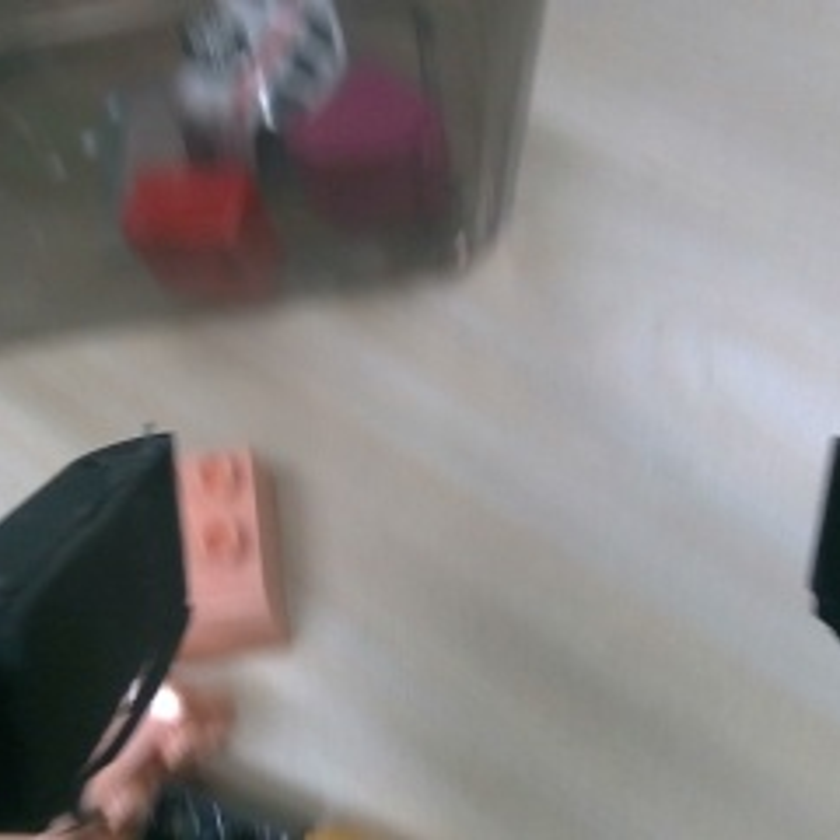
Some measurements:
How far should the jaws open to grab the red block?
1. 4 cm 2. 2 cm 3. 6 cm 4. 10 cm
1
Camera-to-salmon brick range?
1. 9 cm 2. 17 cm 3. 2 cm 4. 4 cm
2
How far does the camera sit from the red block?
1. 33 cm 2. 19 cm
2
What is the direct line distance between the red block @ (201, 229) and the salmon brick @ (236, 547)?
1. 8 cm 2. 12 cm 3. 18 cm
1
